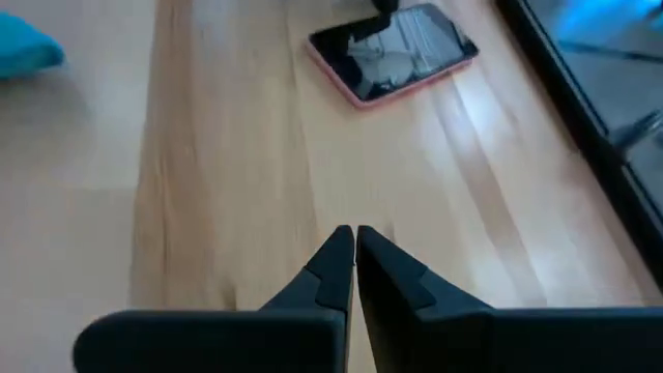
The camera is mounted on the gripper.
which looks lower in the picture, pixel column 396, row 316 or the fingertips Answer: pixel column 396, row 316
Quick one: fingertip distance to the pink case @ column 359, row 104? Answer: 0.157 m
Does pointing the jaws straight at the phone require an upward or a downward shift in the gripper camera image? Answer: up
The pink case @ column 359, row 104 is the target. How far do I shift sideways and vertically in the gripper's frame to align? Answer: right by 0.009 m / up by 0.026 m
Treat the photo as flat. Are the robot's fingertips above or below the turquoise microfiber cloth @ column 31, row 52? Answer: below
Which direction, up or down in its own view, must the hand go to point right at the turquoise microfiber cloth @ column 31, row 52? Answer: up
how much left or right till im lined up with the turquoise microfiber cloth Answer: left by 0.161 m
